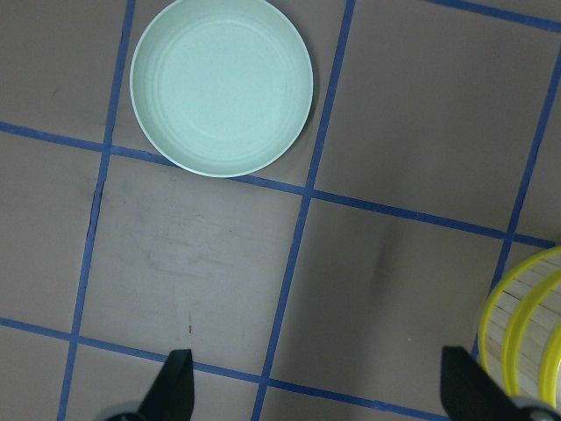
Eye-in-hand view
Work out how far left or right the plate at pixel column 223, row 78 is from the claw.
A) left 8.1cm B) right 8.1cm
A
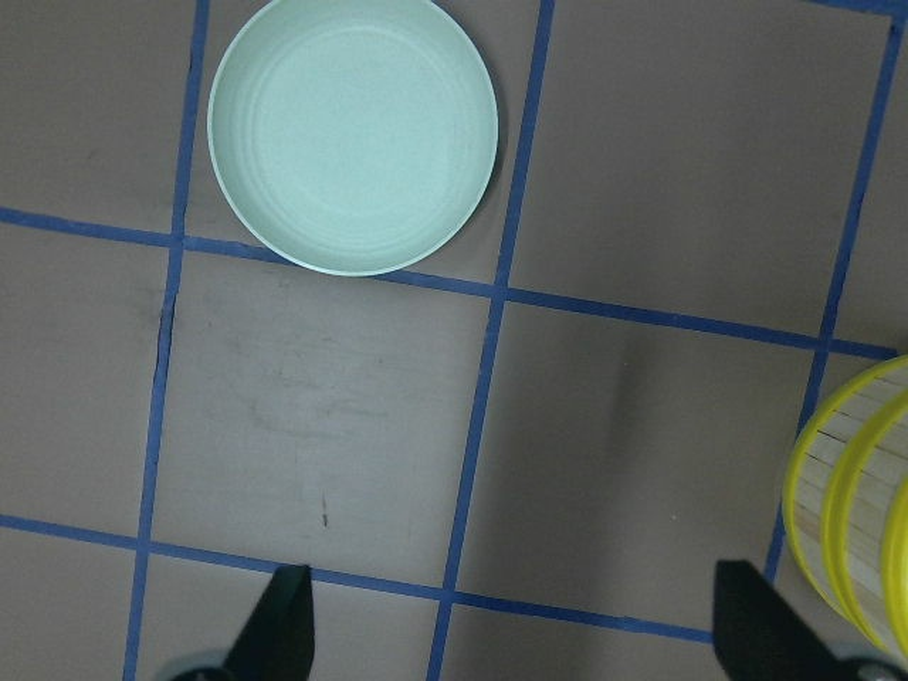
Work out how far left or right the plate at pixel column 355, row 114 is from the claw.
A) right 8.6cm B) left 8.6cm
B
